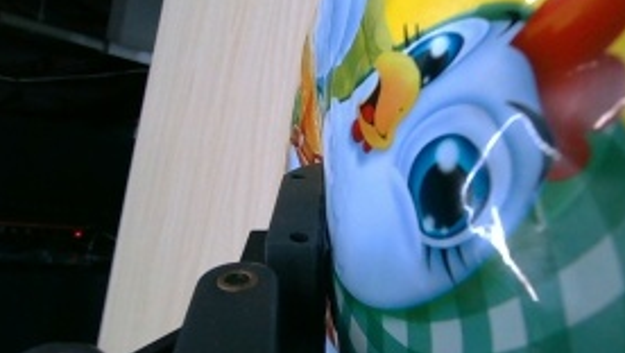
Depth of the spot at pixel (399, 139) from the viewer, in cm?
Looks like 7.1 cm.
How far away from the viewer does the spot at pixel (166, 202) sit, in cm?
43.9 cm, roughly.
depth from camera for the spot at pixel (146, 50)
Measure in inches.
65.1 in or so.
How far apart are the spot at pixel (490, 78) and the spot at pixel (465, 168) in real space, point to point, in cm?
That's roughly 1.1 cm.
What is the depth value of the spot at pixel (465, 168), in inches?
Looks like 2.4 in.
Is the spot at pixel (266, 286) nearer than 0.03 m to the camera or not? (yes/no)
no
